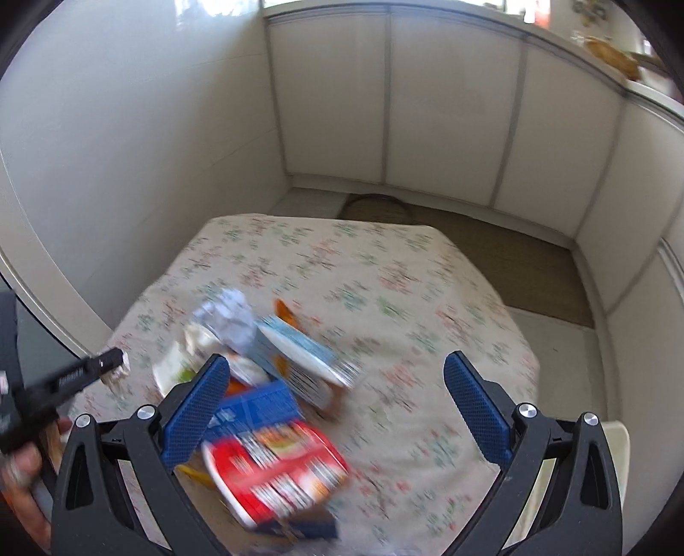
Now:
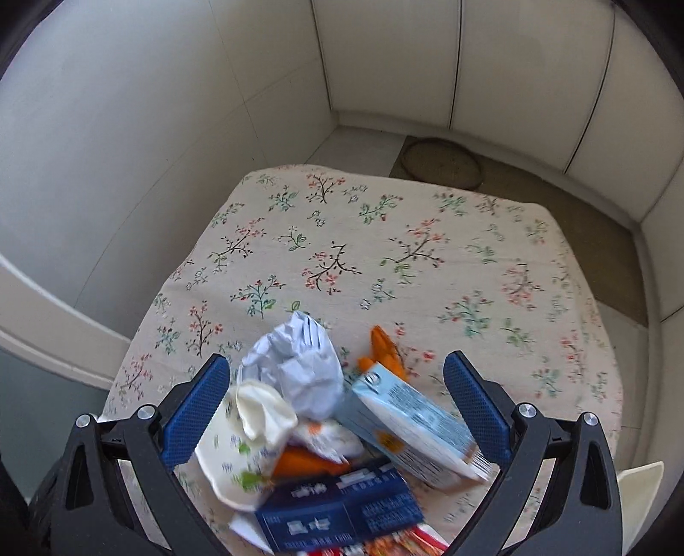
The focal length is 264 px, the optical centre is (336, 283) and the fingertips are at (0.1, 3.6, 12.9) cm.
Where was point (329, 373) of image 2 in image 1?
[244, 319]
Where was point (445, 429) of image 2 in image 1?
[315, 350]
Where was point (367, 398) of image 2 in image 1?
[263, 328]
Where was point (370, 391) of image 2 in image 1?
[266, 325]
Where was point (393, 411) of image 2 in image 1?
[278, 336]
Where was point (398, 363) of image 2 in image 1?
[293, 322]
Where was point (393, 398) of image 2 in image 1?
[283, 332]
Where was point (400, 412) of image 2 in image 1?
[284, 337]
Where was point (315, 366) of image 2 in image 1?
[235, 310]
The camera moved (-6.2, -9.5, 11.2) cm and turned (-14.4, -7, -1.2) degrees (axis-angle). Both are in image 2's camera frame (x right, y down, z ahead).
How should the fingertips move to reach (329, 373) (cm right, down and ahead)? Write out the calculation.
Match in image 1: (244, 319)
Lens distortion: small
Corrected for the turn = (244, 319) rotated by (14.4, 7, 1.2) degrees = (279, 251)
Shift in y = 251 - 373 = -122 px
Pixels from centre = 251 - 283 = -32 px
Depth = (focal length × move down - pixels from centre × move ahead) / shift = (264 × (-9.5) - (-32) × 11.2) / (-122) = (-2508 - (-358.4)) / (-122) = -2149.6 / (-122) = 17.6 cm
Right of the camera ≈ -0.5 cm
Down from the camera ≈ 6.3 cm
Offset = (right, down, depth) - fingertips = (-0.5, 6.3, 17.6) - (0.1, 3.6, 12.9) = (-0.6, 2.7, 4.7) cm
Between the fingers? no
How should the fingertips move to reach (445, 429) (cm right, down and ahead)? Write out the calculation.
Match in image 1: (315, 350)
Lens distortion: too large to triangulate
Depth by eye ≈ 14.3 cm
Right of the camera ≈ 7.1 cm
Down from the camera ≈ 9.6 cm
Offset = (right, down, depth) - fingertips = (7.1, 9.6, 14.3) - (0.1, 3.6, 12.9) = (7.0, 6.0, 1.4) cm
Between the fingers? no
